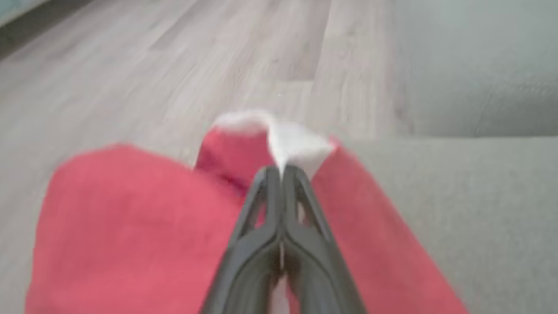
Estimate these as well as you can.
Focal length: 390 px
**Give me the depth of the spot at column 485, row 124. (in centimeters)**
Around 45.7cm.

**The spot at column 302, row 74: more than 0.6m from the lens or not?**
yes

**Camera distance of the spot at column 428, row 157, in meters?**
The depth is 0.314m.

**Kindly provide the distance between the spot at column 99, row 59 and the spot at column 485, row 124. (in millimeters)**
Looks like 1542mm.

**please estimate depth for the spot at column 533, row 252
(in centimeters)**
22.6cm.

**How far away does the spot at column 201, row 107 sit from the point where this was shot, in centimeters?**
Approximately 115.2cm.

